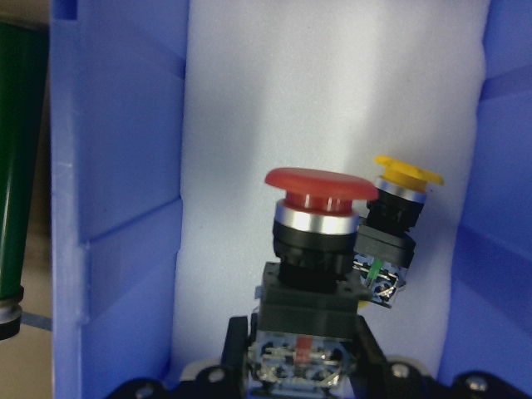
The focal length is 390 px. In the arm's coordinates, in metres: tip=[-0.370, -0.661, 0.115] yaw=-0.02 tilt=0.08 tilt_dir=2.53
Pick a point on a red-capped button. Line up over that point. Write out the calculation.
Red-capped button: at (314, 190)
Where the gripper would land: (296, 338)
Offset right in the picture: about 0.007 m
Offset up in the picture: about 0.062 m
Picture right, in the arm's axes = (cos(yaw), sin(yaw)) = (cos(-0.02), sin(-0.02)) = (1.000, -0.020)
Picture up, in the arm's axes = (-sin(yaw), cos(yaw)) = (0.020, 1.000)
Move = offset right * picture right + offset up * picture up = 0.007 * (1.000, -0.020) + 0.062 * (0.020, 1.000) = (0.008, 0.062) m
New position = tip + move = (-0.370, -0.661) + (0.008, 0.062) = (-0.362, -0.599) m
Length of the move = sqrt(0.008^2 + 0.062^2) = 0.063 m
Lined up already (within 0.02 m)? 0.063 >= 0.02, so no
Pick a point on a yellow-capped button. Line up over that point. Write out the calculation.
Yellow-capped button: at (401, 174)
Where the gripper would land: (296, 338)
Offset right in the picture: about 0.057 m
Offset up in the picture: about 0.067 m
Picture right, in the arm's axes = (cos(yaw), sin(yaw)) = (cos(-0.02), sin(-0.02)) = (1.000, -0.020)
Picture up, in the arm's axes = (-sin(yaw), cos(yaw)) = (0.020, 1.000)
Move = offset right * picture right + offset up * picture up = 0.057 * (1.000, -0.020) + 0.067 * (0.020, 1.000) = (0.058, 0.066) m
New position = tip + move = (-0.370, -0.661) + (0.058, 0.066) = (-0.312, -0.595) m
Length of the move = sqrt(0.058^2 + 0.066^2) = 0.088 m
Lined up already (within 0.02 m)? 0.088 >= 0.02, so no
